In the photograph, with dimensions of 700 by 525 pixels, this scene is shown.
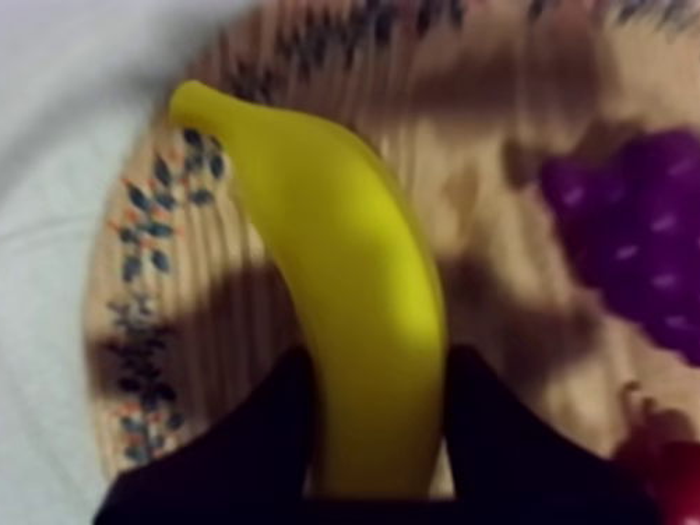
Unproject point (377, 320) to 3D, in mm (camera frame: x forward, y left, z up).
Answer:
(124, -6, -13)

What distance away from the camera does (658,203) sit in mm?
122

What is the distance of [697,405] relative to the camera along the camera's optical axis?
0.171m

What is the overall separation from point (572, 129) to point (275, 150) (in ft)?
0.313

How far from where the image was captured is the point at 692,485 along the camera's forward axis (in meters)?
0.136

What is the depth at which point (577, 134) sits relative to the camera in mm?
161

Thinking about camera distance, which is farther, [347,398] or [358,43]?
[358,43]

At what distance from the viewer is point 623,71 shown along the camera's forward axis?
156 mm

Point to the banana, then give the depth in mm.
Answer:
(350, 307), 125 mm

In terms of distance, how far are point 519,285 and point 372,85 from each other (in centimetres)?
7.8

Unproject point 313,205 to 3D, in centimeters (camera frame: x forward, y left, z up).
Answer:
(12.8, 0.9, 1.3)

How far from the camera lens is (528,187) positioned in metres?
0.165

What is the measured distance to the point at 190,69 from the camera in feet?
0.490

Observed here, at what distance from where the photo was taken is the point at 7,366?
0.539 feet

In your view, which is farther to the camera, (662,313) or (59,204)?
(59,204)

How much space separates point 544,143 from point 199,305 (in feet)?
0.389

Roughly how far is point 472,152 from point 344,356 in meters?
0.077
